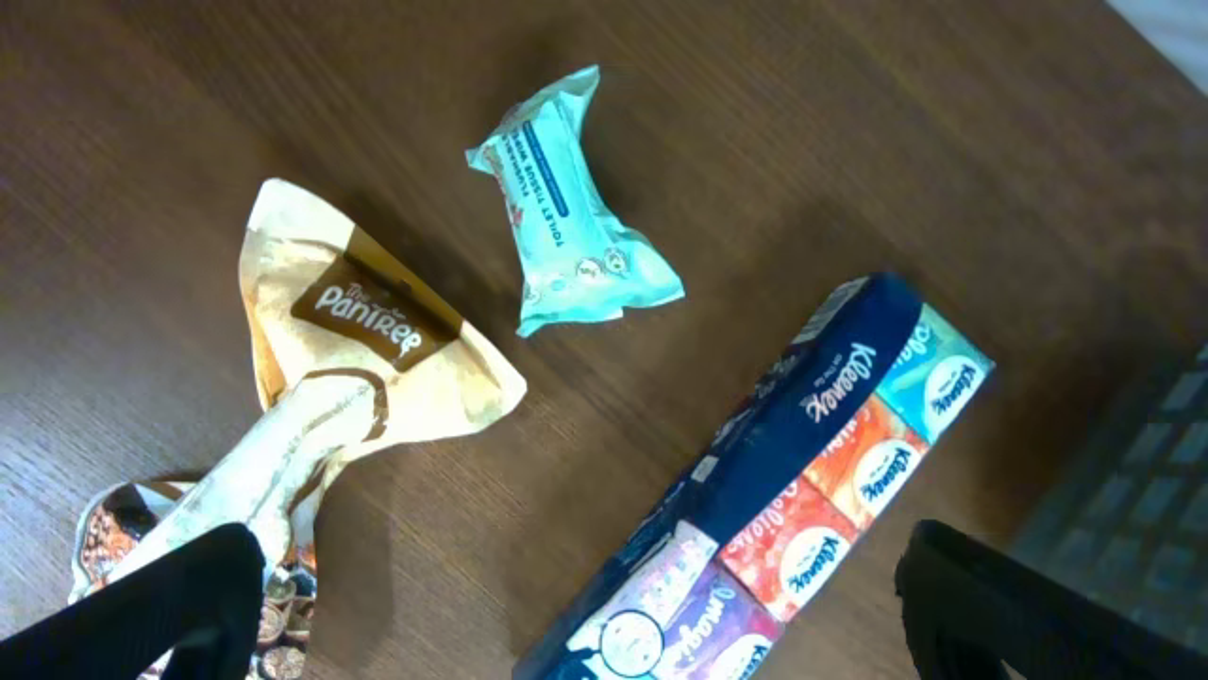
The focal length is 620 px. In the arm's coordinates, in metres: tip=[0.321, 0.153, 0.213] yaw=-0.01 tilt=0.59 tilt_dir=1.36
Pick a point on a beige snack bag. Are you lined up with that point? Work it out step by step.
Beige snack bag: at (384, 376)
Going straight down, the gripper lands at: (544, 457)
Error right in the picture ~ -0.072 m
Error up in the picture ~ 0.038 m
Picture right, in the arm's axes = (cos(yaw), sin(yaw)) = (cos(-0.01), sin(-0.01)) = (1.000, -0.010)
Picture up, in the arm's axes = (-sin(yaw), cos(yaw)) = (0.010, 1.000)
Move = error right * picture right + error up * picture up = -0.072 * (1.000, -0.010) + 0.038 * (0.010, 1.000) = (-0.072, 0.039) m
New position = tip + move = (0.321, 0.153) + (-0.072, 0.039) = (0.249, 0.192) m
Distance to move = sqrt((-0.072)**2 + 0.039**2) = 0.082 m
Lined up (within 0.02 m)? 0.082 >= 0.02, so no
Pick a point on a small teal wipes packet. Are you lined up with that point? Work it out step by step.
Small teal wipes packet: at (593, 265)
Going straight down, the gripper lands at: (544, 457)
Error right in the picture ~ 0.019 m
Error up in the picture ~ 0.091 m
Picture right, in the arm's axes = (cos(yaw), sin(yaw)) = (cos(-0.01), sin(-0.01)) = (1.000, -0.010)
Picture up, in the arm's axes = (-sin(yaw), cos(yaw)) = (0.010, 1.000)
Move = error right * picture right + error up * picture up = 0.019 * (1.000, -0.010) + 0.091 * (0.010, 1.000) = (0.020, 0.091) m
New position = tip + move = (0.321, 0.153) + (0.020, 0.091) = (0.341, 0.244) m
Distance to move = sqrt(0.020**2 + 0.091**2) = 0.093 m
Lined up (within 0.02 m)? 0.093 >= 0.02, so no
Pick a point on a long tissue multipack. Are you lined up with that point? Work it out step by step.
Long tissue multipack: at (737, 548)
Going straight down, the gripper lands at: (544, 457)
Error right in the picture ~ 0.083 m
Error up in the picture ~ -0.035 m
Picture right, in the arm's axes = (cos(yaw), sin(yaw)) = (cos(-0.01), sin(-0.01)) = (1.000, -0.010)
Picture up, in the arm's axes = (-sin(yaw), cos(yaw)) = (0.010, 1.000)
Move = error right * picture right + error up * picture up = 0.083 * (1.000, -0.010) + (-0.035) * (0.010, 1.000) = (0.083, -0.036) m
New position = tip + move = (0.321, 0.153) + (0.083, -0.036) = (0.404, 0.117) m
Distance to move = sqrt(0.083**2 + (-0.036)**2) = 0.090 m
Lined up (within 0.02 m)? 0.090 >= 0.02, so no
